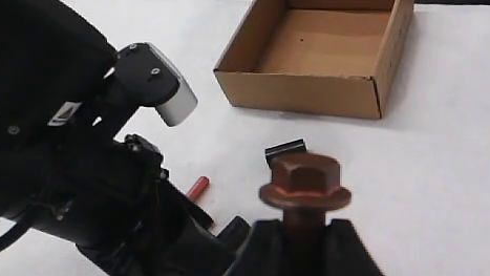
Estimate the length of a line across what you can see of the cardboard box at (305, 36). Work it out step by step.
Real size ~ 15.4 cm
Opposite edges: (236, 30), (404, 45)
Size in the image = sqrt((404 - 236)**2 + (45 - 30)**2) = 169 px
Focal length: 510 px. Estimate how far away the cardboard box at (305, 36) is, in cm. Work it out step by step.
Depth = focal length * real size / size in the image = 510 * 15.4 / 169 = 46.5 cm
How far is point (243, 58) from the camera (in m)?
0.48
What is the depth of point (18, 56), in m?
0.21
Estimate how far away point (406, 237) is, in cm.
35.7
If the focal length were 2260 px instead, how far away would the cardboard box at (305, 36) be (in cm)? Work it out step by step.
Depth = focal length * real size / size in the image = 2260 * 15.4 / 169 = 205.9 cm
